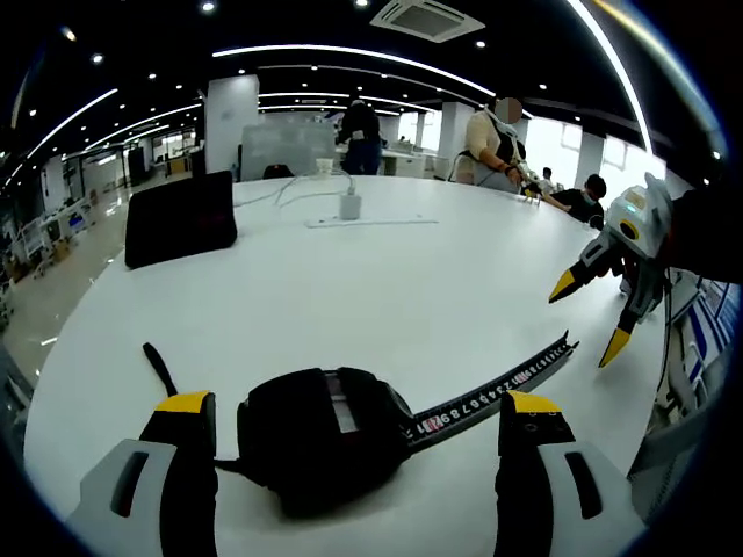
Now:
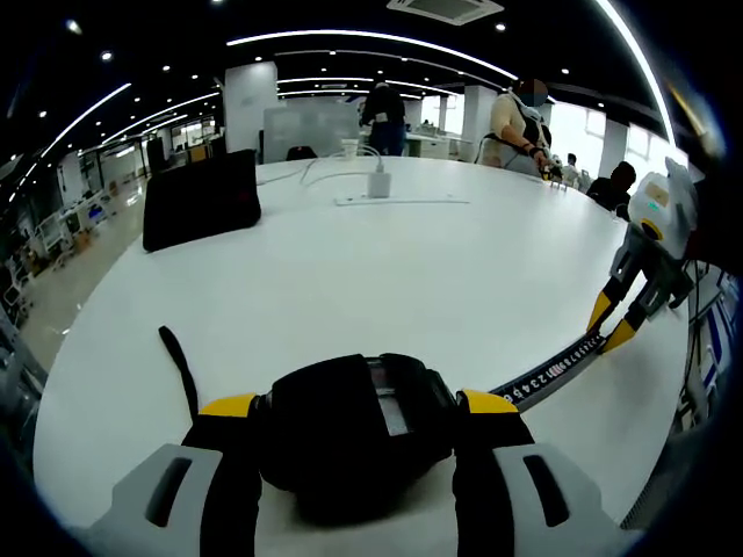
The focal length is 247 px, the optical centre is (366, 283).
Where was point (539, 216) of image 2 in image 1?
[508, 233]
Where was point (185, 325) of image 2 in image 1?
[168, 341]
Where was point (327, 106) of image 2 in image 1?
[305, 123]
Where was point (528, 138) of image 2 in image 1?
[502, 157]
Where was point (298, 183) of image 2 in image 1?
[273, 204]
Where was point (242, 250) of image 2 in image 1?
[219, 270]
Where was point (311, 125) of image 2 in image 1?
[289, 142]
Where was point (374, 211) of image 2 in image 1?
[345, 232]
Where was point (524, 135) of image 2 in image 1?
[497, 153]
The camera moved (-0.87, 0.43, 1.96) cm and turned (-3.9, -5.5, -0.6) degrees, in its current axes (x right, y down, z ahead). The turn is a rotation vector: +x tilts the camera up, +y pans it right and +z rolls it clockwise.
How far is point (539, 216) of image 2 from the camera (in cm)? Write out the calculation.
Same point in image 1: (508, 233)
Lens distortion: too large to triangulate
Estimated depth ≈ 50.8 cm
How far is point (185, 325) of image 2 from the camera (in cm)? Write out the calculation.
Same point in image 1: (168, 341)
Lens distortion: too large to triangulate
Estimated depth ≈ 19.7 cm
